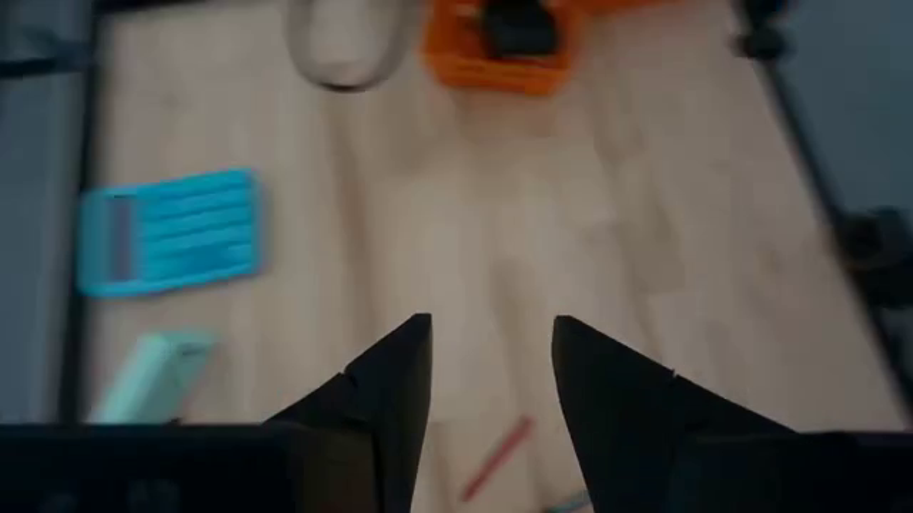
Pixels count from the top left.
### Is the loose red crayon at (498, 456) still farther away than 50 centimeters along the line the tool tip is pointing?
A: Yes
B: No
B

